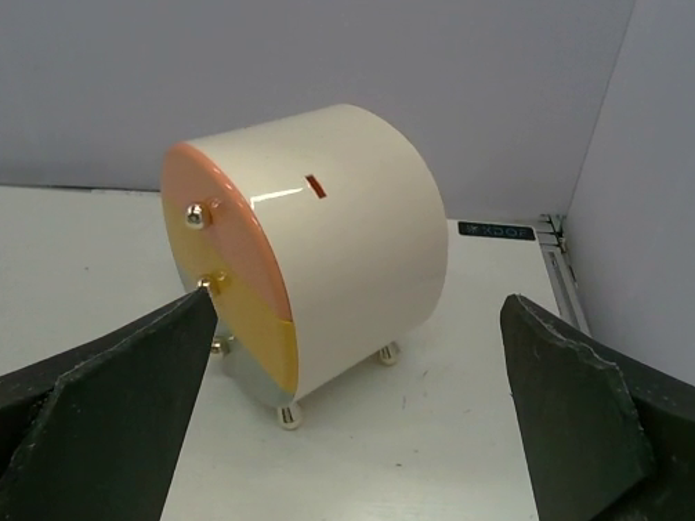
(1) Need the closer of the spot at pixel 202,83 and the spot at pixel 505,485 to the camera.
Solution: The spot at pixel 505,485.
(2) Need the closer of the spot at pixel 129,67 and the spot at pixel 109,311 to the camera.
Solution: The spot at pixel 109,311.
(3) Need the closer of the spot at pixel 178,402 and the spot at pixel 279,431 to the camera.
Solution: The spot at pixel 178,402.
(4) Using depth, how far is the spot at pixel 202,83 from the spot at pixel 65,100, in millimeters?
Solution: 206 mm.
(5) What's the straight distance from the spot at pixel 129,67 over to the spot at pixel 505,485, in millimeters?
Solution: 687 mm.
